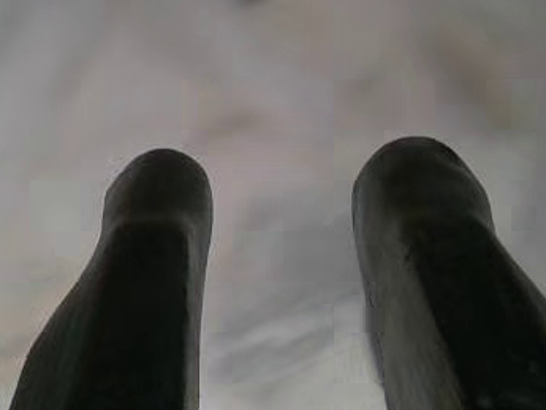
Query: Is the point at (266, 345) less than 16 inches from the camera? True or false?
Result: False
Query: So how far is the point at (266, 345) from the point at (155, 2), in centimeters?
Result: About 39.5 centimeters
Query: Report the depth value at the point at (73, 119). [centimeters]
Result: About 71.8 centimeters
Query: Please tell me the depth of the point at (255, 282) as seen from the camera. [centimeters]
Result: About 64.8 centimeters
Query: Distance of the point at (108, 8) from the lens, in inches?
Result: About 28.5 inches
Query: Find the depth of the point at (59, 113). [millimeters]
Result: About 720 millimeters
